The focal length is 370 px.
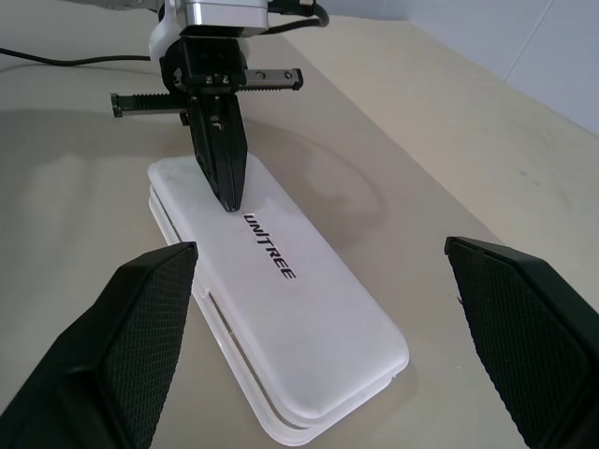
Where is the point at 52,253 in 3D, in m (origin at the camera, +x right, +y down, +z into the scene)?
(-0.152, 0.019, 0.229)

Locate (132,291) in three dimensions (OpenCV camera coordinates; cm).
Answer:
(-3.1, 1.3, 6.9)

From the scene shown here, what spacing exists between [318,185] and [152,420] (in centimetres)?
26.8

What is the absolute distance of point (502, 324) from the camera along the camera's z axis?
0.251 feet

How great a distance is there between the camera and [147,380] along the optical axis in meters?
0.069

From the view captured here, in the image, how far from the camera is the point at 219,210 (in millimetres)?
243

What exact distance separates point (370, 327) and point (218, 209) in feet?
0.397

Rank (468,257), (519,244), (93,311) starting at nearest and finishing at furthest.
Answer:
(93,311) < (468,257) < (519,244)

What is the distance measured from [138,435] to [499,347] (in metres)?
0.073

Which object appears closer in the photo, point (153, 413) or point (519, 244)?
point (153, 413)

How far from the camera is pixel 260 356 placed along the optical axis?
0.181 meters

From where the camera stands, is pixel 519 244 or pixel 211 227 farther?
pixel 519 244

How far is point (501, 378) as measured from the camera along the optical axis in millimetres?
76

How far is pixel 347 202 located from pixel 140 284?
26.0cm

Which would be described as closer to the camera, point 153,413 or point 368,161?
point 153,413

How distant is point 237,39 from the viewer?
22.3 cm

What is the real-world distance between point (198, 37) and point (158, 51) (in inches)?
1.30

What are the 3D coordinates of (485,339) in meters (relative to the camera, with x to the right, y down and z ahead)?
(0.043, 0.026, 0.082)

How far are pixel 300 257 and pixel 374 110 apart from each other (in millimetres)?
298

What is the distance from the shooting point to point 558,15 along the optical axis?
0.549m

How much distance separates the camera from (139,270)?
75 mm

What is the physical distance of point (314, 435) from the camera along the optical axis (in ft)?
0.587

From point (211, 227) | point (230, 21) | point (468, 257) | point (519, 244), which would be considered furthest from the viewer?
point (519, 244)
